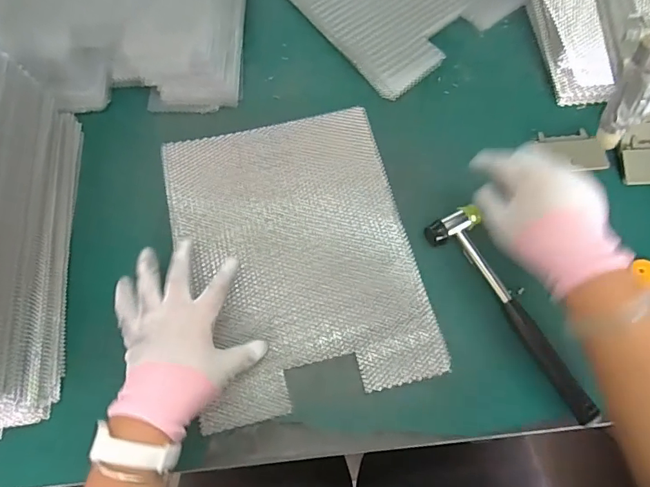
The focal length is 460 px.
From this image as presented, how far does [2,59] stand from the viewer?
1.466 feet

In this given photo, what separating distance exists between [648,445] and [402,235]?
27.8 cm

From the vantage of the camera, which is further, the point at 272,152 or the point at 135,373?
the point at 272,152

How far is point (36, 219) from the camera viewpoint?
0.472 metres

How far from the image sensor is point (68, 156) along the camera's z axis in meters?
0.550

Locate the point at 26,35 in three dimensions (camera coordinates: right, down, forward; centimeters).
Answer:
(-32.5, -22.6, 50.3)

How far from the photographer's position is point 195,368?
41.0 centimetres

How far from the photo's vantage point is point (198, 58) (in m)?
0.513

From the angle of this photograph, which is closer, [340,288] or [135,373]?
[135,373]

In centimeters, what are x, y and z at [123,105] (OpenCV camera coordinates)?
(-25.2, -17.3, 57.9)

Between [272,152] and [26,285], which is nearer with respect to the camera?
[26,285]

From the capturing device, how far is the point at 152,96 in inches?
22.21

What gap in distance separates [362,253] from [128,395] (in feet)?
0.870

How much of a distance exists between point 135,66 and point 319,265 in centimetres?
31.0

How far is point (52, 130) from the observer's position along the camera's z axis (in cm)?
52.2

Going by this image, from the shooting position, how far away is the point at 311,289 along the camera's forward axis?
49.6 centimetres

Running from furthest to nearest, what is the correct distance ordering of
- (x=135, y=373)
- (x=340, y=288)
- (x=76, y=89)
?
(x=76, y=89), (x=340, y=288), (x=135, y=373)

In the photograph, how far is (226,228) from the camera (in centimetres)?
51.6

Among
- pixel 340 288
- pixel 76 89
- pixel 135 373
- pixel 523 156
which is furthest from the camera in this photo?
pixel 76 89

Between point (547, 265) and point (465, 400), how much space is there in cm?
19.1

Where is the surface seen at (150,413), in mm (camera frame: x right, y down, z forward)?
(-142, 138, 376)

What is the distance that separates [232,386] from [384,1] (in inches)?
21.02

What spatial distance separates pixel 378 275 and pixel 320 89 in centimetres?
26.2
